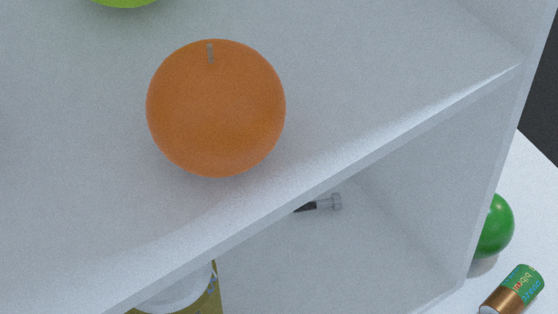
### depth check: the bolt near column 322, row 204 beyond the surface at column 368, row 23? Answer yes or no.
Yes

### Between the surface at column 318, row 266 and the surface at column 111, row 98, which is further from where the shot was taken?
The surface at column 318, row 266

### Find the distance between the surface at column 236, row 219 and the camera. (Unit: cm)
37.0 cm

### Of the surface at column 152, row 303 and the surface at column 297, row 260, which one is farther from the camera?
The surface at column 297, row 260

